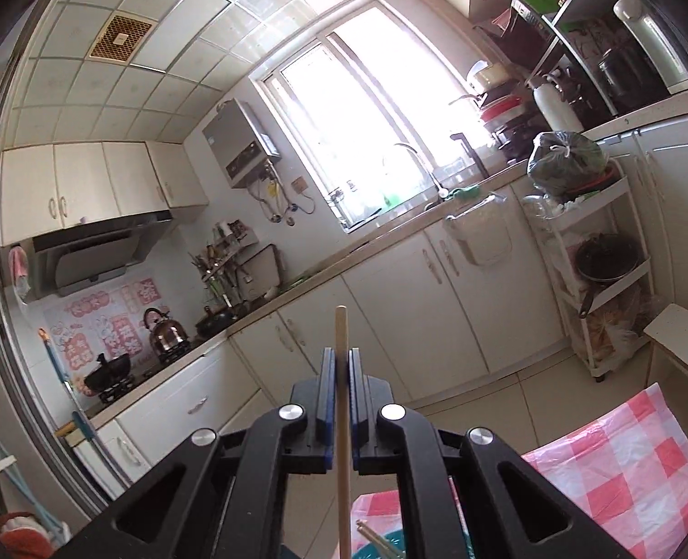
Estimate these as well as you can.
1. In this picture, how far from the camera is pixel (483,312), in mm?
973
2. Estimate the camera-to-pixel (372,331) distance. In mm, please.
1145
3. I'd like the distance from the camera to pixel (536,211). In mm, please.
694
